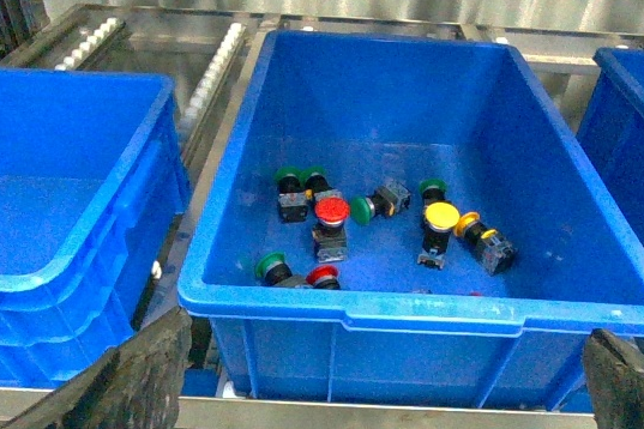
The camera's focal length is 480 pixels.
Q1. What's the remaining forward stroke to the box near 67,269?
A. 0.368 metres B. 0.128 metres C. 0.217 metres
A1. C

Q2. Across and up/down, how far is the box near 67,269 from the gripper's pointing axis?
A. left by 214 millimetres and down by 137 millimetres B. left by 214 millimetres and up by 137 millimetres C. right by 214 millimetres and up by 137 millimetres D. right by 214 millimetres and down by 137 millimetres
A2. A

